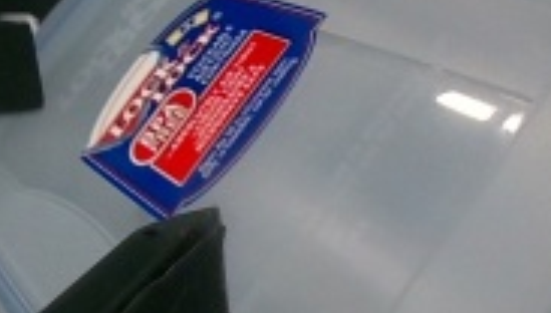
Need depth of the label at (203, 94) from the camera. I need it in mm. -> 143 mm.
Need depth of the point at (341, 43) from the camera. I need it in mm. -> 127 mm.
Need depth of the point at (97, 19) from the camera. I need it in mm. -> 196 mm.
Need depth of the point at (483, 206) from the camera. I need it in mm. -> 90 mm.
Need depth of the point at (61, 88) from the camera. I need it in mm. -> 185 mm.
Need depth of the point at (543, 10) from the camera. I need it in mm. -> 103 mm.
